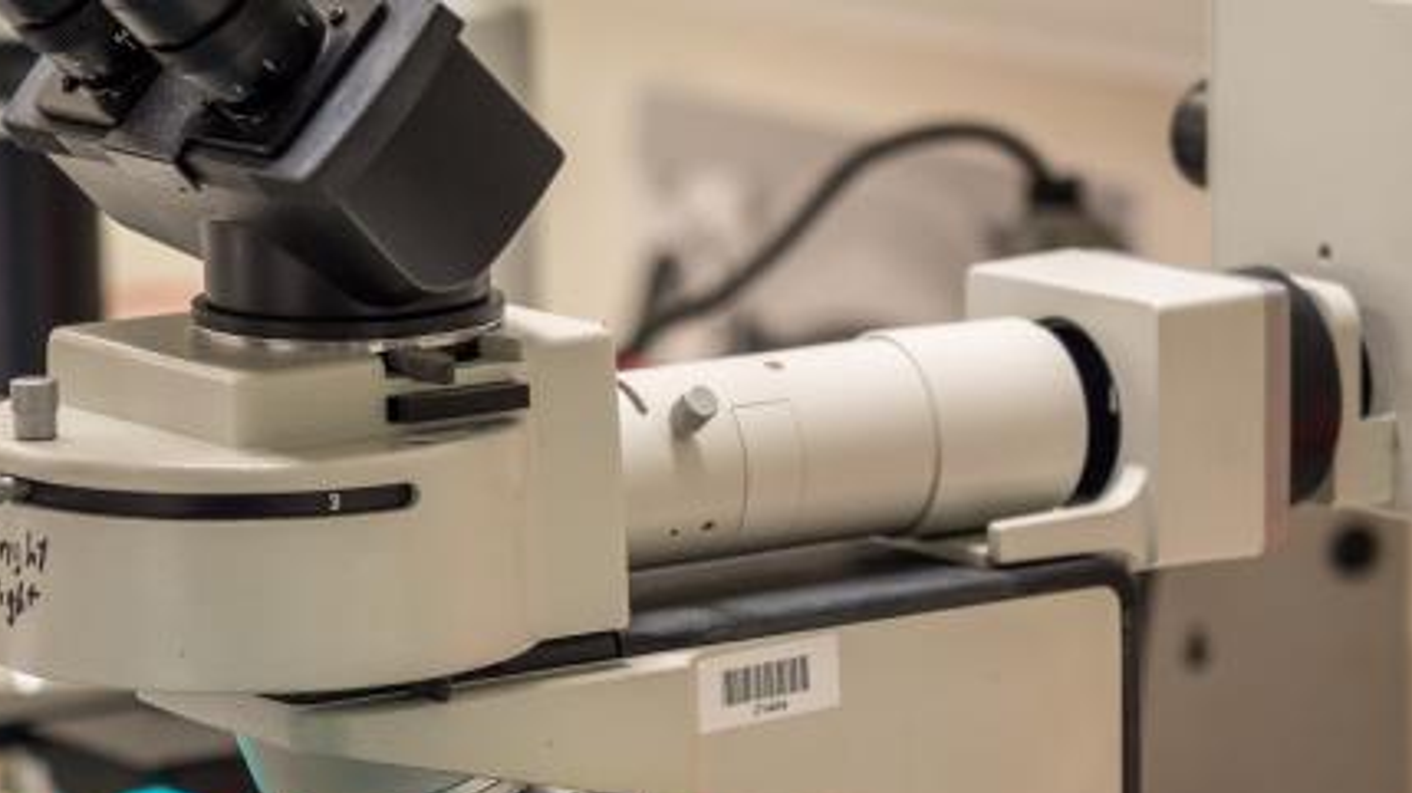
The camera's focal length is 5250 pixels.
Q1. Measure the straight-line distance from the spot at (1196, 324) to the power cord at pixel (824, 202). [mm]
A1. 410 millimeters

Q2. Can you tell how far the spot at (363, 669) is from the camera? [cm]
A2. 103.9 centimeters

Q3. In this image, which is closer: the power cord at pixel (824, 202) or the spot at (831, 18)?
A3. The power cord at pixel (824, 202)

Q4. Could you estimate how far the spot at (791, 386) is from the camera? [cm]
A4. 112.5 centimeters

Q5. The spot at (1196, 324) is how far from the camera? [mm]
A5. 1144 millimeters

